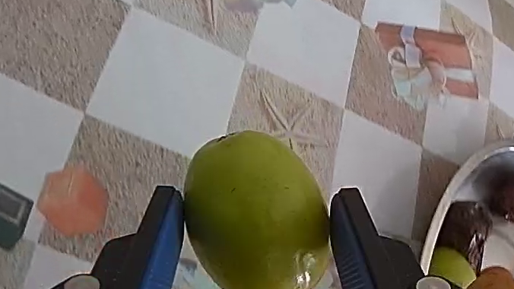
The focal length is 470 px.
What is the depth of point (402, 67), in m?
0.293
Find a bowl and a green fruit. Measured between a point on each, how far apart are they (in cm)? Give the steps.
Bowl: pixel (502, 163), depth ≈ 28.7 cm
Green fruit: pixel (253, 204), depth ≈ 10.5 cm
Offset in the image plane ≈ 17.6 cm
Depth offset = 28.7 - 10.5 = 18.2 cm
Straight-line distance = √(offset in the image plane² + depth offset²) = √(17.6² + 18.2²) = 25.3 cm
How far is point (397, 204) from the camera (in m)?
0.258
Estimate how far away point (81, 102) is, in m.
0.195
